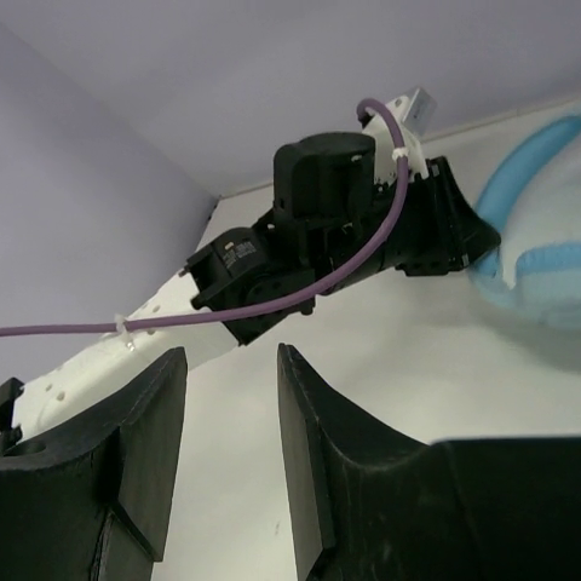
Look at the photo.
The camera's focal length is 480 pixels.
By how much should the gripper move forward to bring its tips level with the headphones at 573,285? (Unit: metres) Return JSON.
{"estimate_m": 0.14}
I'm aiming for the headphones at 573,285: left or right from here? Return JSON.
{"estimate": "right"}
